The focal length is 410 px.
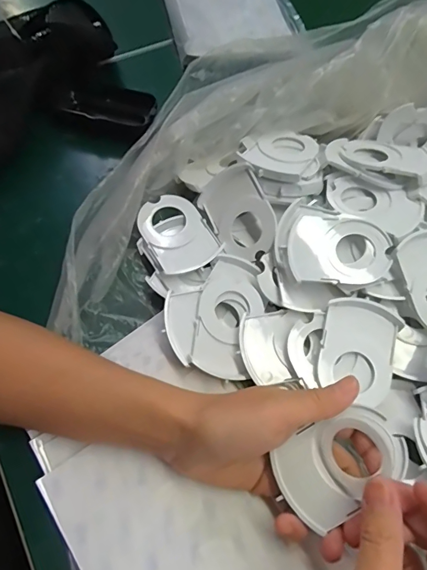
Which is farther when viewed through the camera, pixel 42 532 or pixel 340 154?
pixel 340 154

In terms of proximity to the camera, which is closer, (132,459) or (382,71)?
(132,459)

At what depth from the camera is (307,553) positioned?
0.834ft

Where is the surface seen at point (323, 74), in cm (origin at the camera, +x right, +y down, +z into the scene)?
(9.2, -17.5, 34.0)

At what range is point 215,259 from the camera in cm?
34.0

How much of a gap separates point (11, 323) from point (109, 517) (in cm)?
14.6

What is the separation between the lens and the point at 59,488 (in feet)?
0.886

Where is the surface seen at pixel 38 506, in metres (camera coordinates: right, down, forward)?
(-0.118, 0.149, 0.275)

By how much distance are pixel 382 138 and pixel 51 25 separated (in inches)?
13.76

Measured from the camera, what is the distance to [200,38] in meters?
0.488

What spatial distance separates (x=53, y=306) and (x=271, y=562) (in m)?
0.236

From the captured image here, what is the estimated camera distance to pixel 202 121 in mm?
355

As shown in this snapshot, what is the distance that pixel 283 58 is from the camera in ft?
1.238

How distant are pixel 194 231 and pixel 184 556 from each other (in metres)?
0.238

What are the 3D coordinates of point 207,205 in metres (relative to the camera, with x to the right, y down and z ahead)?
(-0.005, -0.071, 0.364)

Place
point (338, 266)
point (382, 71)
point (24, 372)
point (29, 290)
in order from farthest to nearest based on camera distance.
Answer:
1. point (29, 290)
2. point (382, 71)
3. point (338, 266)
4. point (24, 372)

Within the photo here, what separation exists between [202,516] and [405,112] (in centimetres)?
36.3

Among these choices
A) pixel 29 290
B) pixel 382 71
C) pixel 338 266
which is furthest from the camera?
pixel 29 290

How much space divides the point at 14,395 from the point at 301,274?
0.215 m

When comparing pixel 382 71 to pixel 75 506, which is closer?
pixel 75 506

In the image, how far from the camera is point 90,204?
34.9 centimetres

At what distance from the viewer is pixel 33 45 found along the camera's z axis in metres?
0.414

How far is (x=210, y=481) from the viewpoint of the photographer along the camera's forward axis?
26.4cm
